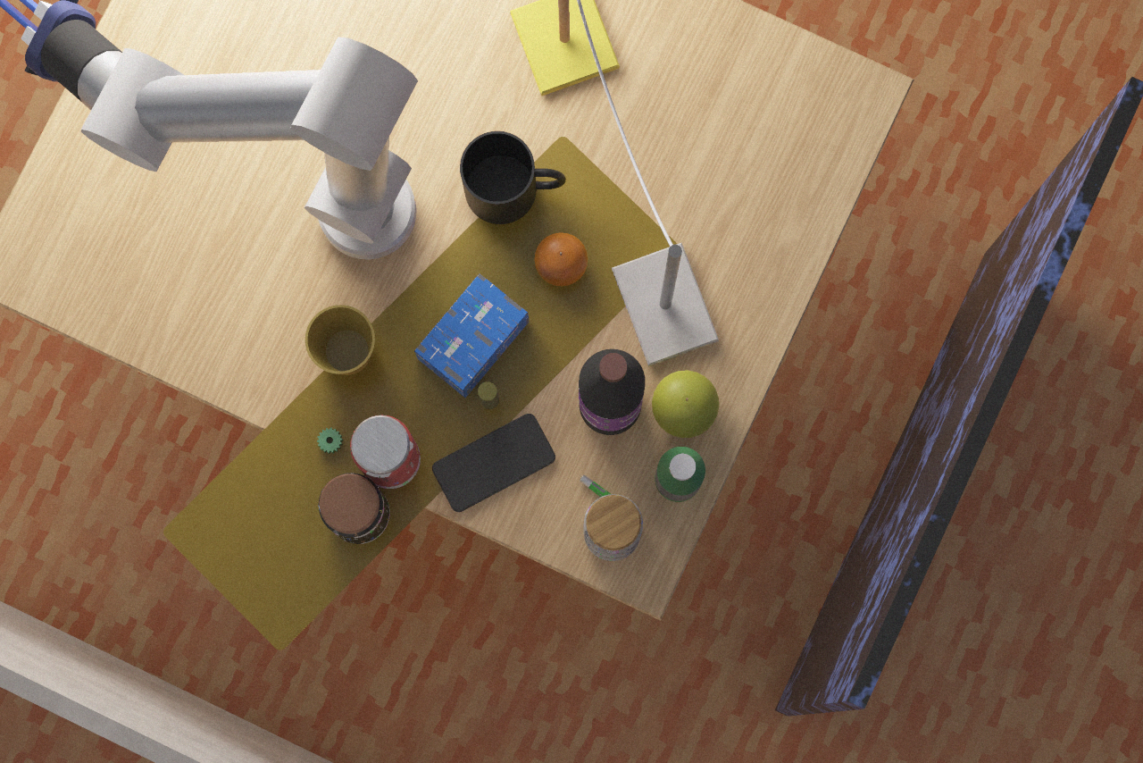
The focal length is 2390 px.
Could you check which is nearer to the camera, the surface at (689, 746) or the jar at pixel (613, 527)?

the jar at pixel (613, 527)

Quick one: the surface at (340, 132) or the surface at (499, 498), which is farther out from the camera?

the surface at (499, 498)

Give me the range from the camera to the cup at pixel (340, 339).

around 2.91 meters

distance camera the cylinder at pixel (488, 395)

around 2.83 meters

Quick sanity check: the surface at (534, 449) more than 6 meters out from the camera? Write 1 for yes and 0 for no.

0

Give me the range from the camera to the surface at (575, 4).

around 2.96 meters

